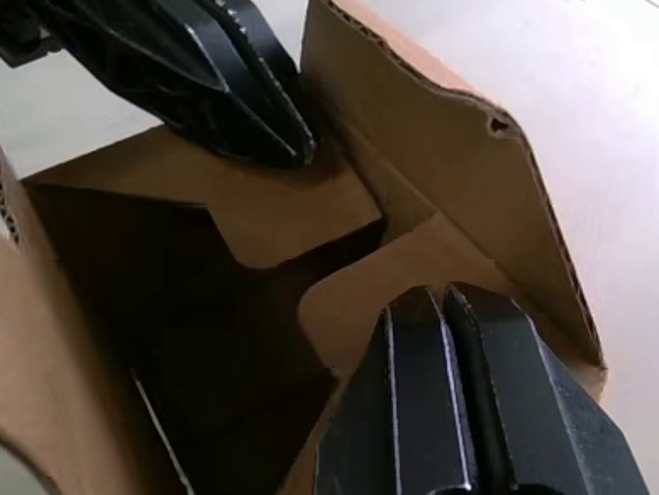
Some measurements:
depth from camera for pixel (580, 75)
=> 229 mm
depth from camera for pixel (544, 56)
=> 240 mm
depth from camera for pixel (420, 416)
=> 63 mm
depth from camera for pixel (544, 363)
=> 69 mm
